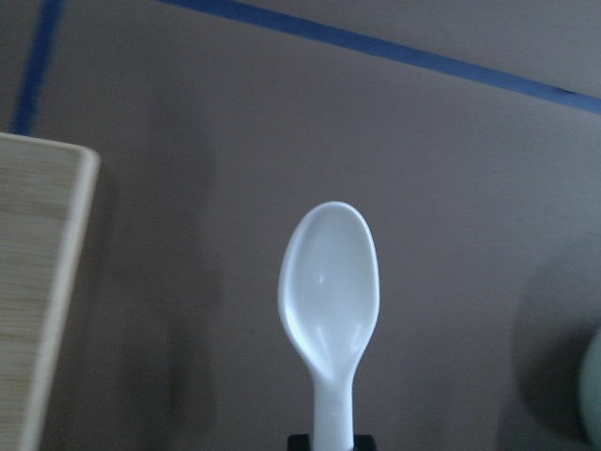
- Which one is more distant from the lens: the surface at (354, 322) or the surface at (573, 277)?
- The surface at (573, 277).
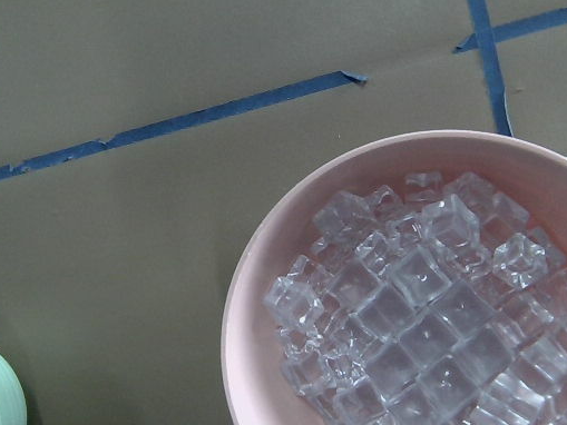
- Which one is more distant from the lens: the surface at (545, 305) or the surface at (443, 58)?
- The surface at (443, 58).
